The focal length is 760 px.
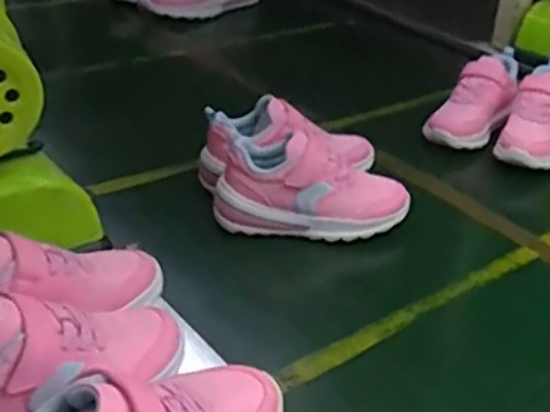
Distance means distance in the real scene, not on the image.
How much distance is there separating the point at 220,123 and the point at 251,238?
12.3 cm

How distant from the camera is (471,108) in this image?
3.148ft

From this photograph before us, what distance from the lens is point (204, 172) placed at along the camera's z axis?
85.4cm

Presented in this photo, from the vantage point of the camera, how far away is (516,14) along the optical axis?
3.917ft

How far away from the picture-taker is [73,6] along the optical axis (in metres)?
1.55

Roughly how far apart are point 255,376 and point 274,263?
0.28 m

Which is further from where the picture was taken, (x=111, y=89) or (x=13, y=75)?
(x=111, y=89)

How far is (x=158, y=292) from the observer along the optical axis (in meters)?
0.63

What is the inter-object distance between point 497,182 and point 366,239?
0.24 m

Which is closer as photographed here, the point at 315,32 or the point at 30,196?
the point at 30,196

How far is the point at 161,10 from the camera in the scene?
4.476ft

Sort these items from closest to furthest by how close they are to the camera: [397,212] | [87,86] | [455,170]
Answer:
1. [397,212]
2. [455,170]
3. [87,86]

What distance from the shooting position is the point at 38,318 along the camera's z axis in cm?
50.1

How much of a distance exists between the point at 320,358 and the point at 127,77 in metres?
0.74

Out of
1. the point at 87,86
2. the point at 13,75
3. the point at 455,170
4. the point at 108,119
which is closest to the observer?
the point at 13,75

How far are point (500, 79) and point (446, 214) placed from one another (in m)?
0.26

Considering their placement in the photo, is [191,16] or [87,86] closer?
[87,86]

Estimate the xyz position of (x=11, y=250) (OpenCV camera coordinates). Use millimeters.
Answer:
(-180, 31, 546)

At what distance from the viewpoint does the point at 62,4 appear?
1.54 meters

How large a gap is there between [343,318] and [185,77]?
0.66m

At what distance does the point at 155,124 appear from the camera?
56.74 inches

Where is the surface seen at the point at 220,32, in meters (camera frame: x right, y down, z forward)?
(-0.099, -0.320, 1.436)

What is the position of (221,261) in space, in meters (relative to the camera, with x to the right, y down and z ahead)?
(-0.052, 0.056, 0.768)
